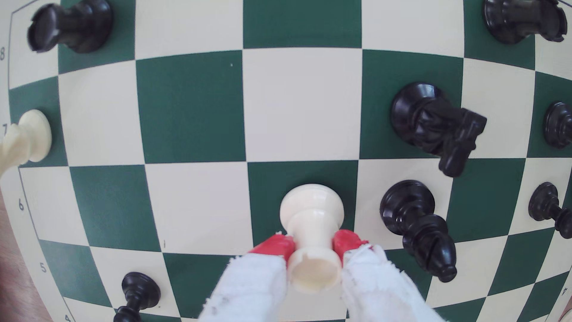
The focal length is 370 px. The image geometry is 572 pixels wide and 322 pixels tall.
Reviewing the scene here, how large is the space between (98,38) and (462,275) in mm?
178

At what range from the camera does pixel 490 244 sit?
0.143 metres

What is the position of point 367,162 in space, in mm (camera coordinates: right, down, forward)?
(23, -2, 127)

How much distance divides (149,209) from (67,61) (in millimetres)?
69

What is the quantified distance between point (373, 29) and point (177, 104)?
7.0 centimetres

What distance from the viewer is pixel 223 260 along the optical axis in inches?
5.47

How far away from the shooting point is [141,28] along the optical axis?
0.106 metres

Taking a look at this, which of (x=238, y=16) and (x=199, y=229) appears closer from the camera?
(x=238, y=16)

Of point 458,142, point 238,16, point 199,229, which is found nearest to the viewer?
point 458,142

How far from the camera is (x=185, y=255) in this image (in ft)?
0.452

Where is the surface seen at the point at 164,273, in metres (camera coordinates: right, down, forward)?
(-0.058, 0.045, 0.141)

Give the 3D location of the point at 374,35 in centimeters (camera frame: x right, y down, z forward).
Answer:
(2.4, -4.4, 11.1)

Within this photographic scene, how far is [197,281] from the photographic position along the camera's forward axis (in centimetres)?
14.3

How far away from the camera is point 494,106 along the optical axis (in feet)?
0.396

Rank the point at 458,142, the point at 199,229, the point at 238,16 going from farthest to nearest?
the point at 199,229 → the point at 238,16 → the point at 458,142

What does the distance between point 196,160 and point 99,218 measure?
5.3 cm

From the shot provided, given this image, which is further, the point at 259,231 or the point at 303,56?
the point at 259,231

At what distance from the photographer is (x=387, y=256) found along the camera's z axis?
0.464ft

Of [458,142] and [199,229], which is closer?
[458,142]

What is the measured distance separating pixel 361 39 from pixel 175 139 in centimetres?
7.1

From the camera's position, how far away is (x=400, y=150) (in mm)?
125

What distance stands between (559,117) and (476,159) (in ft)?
0.154

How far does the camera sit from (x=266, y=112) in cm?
11.9
